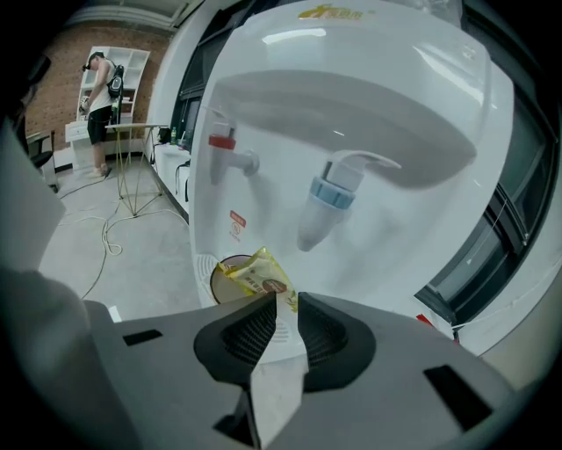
i need the depth for the point at (186, 255)
Use metres.
0.746 m
If I'm looking through this camera, how far away is the red tap at (226, 145) (metres)?
0.106 m
Which one's further back, the point at (170, 261) or the point at (276, 203)?
The point at (170, 261)
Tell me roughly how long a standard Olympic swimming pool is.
A standard Olympic swimming pool is 50 metres long.
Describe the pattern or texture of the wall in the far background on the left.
It is a brown wall that looks like brickwork.
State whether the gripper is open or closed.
Closed, or nearly so
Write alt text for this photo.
A fisheye view from a gripper facing a white water dispenser with red and blue taps, with a person standing in the room behind.
Determine whether the point at (241, 160) is positioned farther from the camera than the blue tap at (329, 189).
Yes
